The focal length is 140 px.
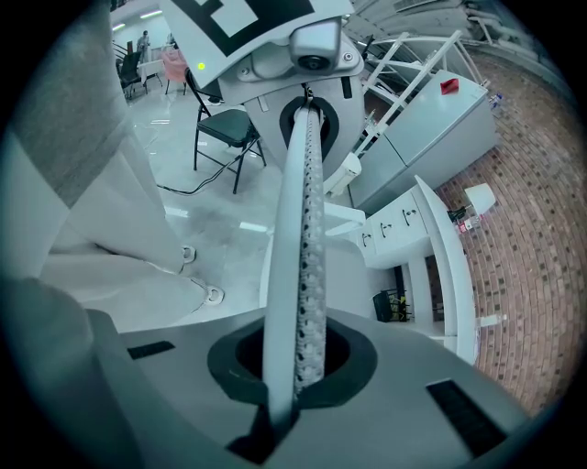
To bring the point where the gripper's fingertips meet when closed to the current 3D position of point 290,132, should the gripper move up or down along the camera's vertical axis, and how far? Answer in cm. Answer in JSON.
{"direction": "up", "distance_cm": 14.3}

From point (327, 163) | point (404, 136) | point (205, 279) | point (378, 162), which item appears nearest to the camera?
point (327, 163)

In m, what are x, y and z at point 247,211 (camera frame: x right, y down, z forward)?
(-0.351, -0.172, 0.963)

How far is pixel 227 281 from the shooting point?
29.52 inches

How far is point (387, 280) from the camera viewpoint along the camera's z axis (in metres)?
1.21

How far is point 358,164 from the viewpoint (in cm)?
107.3

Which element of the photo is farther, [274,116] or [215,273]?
[215,273]

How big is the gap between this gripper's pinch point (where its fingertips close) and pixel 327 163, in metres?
0.13

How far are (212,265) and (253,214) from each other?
1.448ft

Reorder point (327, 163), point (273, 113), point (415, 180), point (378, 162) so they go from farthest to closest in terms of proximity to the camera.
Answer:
1. point (378, 162)
2. point (415, 180)
3. point (327, 163)
4. point (273, 113)

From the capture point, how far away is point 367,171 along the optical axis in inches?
48.58

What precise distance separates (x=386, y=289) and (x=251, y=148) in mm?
1935

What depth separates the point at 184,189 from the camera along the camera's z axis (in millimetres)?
849

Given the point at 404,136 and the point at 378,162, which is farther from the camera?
the point at 378,162

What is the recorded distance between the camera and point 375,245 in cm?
91.7

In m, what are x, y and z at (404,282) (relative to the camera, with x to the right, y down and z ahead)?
(1.097, 0.481, 1.141)

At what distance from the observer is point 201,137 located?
1076mm

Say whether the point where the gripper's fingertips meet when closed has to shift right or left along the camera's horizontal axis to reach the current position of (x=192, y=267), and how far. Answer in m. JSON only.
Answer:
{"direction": "left", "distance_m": 0.613}

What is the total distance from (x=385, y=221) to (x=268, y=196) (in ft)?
2.93

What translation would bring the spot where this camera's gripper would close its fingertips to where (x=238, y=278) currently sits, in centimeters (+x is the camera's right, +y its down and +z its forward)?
(-34.0, 20.7, 67.2)

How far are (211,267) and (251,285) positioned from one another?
26.7cm

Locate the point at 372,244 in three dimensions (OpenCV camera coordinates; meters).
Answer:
(0.568, 0.068, 0.944)

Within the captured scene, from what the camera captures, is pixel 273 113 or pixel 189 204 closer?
pixel 273 113

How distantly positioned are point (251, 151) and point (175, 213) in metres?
0.80

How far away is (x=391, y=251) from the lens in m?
0.79

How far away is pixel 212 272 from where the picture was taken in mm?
738

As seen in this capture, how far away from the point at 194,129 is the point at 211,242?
1348 mm
